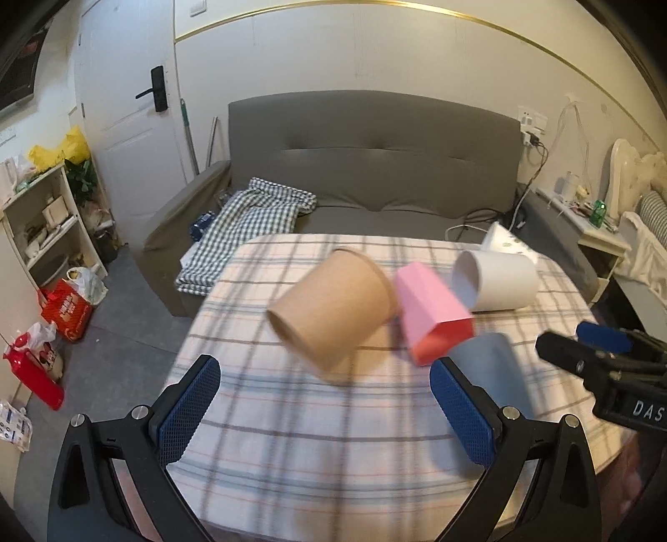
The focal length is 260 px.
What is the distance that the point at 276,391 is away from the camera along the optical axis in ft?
0.700

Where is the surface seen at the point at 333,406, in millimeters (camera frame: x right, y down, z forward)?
(8, 102, 202)

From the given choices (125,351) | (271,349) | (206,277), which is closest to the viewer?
(271,349)

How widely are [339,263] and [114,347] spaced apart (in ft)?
3.794

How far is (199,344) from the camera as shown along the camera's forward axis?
0.824 feet

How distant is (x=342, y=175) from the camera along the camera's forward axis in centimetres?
87.6

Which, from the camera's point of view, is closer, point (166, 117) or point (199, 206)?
point (199, 206)

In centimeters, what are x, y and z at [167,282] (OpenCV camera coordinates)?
(-47.9, -1.0, 68.8)

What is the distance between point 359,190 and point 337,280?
30.84 inches

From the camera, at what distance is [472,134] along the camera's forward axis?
693 millimetres

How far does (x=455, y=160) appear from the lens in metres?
0.762

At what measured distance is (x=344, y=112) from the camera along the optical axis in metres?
0.750

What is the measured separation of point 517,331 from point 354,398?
0.708 ft

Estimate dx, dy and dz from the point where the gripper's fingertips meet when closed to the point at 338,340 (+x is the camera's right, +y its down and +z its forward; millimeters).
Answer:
(12, 6, 61)

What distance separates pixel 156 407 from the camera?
0.064 meters

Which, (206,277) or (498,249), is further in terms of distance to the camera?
(206,277)

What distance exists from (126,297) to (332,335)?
1.368 m

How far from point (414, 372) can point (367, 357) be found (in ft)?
0.157

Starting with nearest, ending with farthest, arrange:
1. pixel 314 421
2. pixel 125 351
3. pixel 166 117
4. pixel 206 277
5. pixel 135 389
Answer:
pixel 314 421
pixel 206 277
pixel 135 389
pixel 125 351
pixel 166 117

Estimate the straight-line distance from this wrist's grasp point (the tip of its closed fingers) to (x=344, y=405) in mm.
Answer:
99

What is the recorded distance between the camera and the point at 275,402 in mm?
205

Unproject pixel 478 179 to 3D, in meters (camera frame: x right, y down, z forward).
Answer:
(0.584, -0.397, 0.778)

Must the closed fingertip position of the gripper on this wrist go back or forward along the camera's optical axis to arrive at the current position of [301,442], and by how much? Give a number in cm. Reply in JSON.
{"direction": "forward", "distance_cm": 4.7}

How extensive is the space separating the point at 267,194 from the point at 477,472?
976mm

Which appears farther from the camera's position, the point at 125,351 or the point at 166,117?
the point at 166,117

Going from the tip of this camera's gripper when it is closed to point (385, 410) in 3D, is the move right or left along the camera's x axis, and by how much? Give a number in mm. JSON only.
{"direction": "right", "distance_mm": 53}

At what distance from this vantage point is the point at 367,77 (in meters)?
0.719
